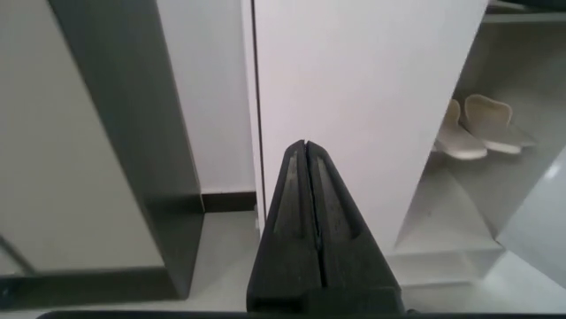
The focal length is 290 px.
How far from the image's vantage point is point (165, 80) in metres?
0.574

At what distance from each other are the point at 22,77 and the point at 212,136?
41.2 centimetres

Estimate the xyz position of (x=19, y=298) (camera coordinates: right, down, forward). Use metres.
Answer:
(-0.594, 0.300, 0.648)

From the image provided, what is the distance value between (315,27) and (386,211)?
33.7 centimetres

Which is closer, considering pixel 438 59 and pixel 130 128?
pixel 438 59

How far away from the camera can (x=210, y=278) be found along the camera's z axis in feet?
2.335

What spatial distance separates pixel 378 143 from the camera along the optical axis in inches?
16.34

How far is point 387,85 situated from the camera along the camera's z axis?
0.360m

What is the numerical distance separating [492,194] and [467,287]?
24.2 centimetres

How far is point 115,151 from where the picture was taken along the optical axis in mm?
397

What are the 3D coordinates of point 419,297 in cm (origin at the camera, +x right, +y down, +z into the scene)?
(32.4, 31.4, 68.0)

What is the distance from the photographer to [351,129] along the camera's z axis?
0.398 meters

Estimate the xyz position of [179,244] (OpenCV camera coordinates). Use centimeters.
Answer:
(-22.4, 17.3, 62.7)

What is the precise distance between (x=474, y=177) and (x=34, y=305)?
1.052 metres

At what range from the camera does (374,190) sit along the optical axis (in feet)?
1.556

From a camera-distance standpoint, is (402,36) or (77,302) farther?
(77,302)

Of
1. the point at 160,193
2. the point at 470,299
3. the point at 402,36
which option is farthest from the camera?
the point at 470,299

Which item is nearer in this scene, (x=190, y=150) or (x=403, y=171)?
(x=403, y=171)

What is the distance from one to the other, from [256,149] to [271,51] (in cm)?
13.8

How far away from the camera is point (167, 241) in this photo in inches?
21.98

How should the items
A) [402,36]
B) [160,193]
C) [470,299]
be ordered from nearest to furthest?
[402,36] < [160,193] < [470,299]

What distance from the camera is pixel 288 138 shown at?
1.310 ft

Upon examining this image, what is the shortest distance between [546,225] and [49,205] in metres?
0.853
